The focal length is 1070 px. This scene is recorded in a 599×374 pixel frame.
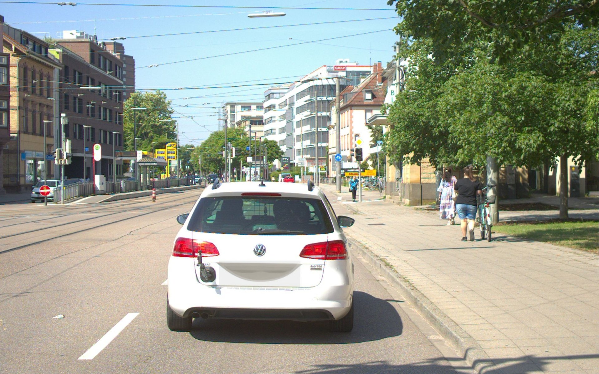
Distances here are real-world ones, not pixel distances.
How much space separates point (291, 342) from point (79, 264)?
9292 millimetres

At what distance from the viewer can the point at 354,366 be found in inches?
333

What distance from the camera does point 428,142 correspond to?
43.3 meters

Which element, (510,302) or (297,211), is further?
(510,302)

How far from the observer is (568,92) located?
1129 inches

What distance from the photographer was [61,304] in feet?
40.7

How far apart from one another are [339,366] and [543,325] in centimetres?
246

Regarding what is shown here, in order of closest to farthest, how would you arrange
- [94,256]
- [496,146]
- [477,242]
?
1. [94,256]
2. [477,242]
3. [496,146]

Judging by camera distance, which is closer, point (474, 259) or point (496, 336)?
point (496, 336)

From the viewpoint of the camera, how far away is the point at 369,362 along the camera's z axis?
8605mm

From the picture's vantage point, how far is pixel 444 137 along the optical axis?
42823 millimetres

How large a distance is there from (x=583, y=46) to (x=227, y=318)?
24.0m

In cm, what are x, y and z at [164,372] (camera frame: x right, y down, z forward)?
(-100, 142, 804)

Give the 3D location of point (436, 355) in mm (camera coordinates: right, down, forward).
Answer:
(1166, 1439, 8987)

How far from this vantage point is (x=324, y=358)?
8.81m

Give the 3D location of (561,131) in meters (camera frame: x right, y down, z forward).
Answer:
(7.21, -1.39, 29.21)

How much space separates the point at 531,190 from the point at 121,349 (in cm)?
4238

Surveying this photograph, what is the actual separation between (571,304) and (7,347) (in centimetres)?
572

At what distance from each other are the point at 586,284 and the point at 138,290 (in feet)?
18.2

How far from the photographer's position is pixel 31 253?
2128cm

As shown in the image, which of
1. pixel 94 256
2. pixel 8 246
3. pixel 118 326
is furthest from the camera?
pixel 8 246

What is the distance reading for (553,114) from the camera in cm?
2945

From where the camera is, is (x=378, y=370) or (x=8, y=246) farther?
(x=8, y=246)
